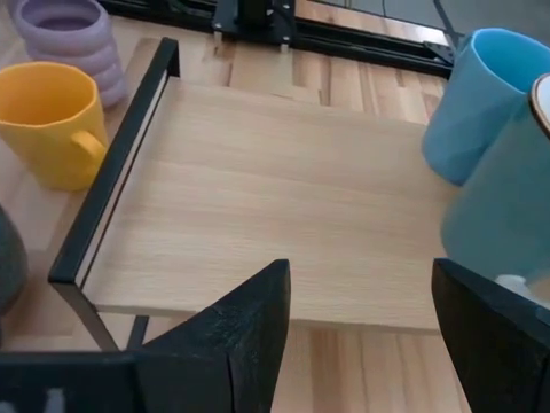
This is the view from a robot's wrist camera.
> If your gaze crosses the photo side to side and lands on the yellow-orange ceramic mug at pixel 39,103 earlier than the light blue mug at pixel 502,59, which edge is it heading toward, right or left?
right
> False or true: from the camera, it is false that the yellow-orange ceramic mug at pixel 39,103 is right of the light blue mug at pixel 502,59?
true
